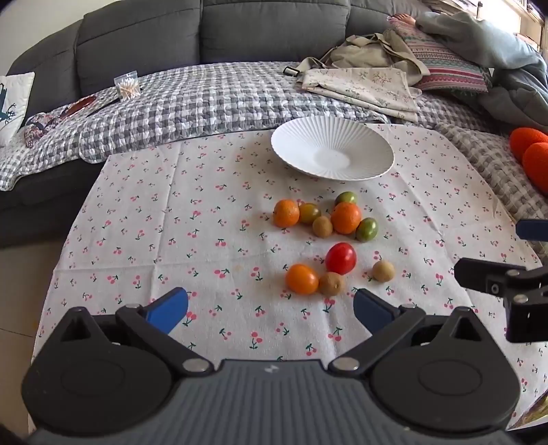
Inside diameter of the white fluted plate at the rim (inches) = 7.6
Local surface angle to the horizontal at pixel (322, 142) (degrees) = 24
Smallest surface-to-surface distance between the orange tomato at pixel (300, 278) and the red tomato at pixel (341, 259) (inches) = 0.8
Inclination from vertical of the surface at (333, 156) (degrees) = 88
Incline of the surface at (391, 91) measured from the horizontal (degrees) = 16
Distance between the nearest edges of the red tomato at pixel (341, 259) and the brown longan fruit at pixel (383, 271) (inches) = 0.9
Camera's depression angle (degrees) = 48
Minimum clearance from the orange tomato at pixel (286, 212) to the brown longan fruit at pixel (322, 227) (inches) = 0.8
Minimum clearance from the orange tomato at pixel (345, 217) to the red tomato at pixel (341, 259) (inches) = 1.4
